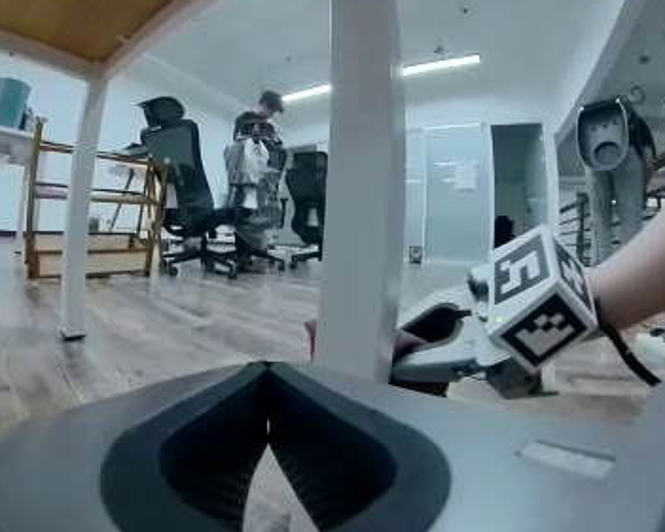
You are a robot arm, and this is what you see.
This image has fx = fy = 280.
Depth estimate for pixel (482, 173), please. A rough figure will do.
15 feet
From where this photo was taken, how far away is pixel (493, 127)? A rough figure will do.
15 feet
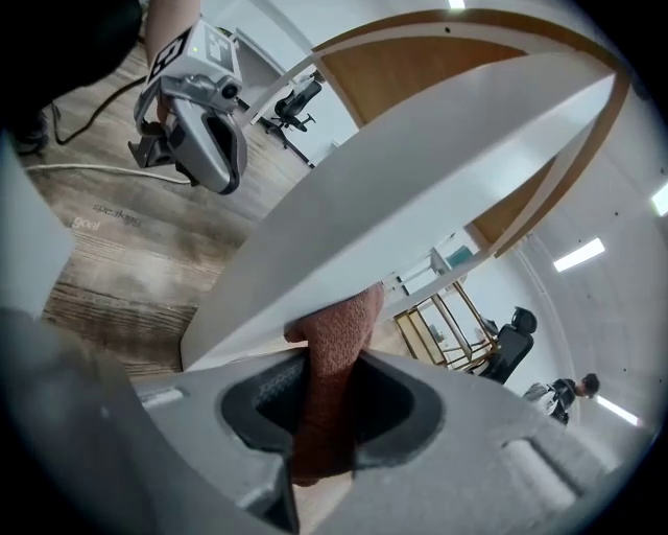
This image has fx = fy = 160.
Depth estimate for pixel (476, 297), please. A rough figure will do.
9 feet
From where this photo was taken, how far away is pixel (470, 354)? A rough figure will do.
3 feet
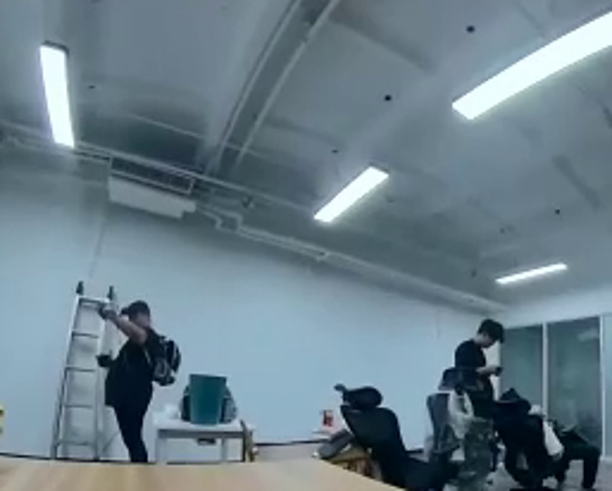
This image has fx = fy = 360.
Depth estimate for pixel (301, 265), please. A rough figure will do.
17 feet
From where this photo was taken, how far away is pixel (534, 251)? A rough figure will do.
18 feet
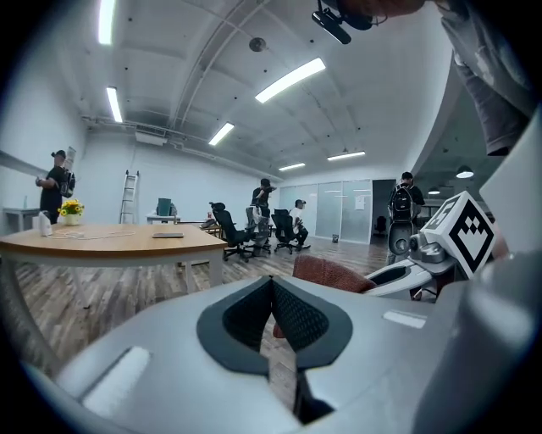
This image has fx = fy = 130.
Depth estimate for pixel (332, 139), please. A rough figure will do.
13 feet
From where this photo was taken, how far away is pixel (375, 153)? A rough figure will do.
12 feet
